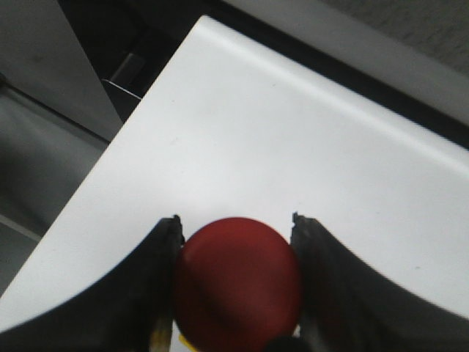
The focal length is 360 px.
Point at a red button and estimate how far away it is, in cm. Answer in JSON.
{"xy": [237, 293], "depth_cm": 9.8}
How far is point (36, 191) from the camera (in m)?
0.911
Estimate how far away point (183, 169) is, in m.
0.220
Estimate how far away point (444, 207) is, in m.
0.225
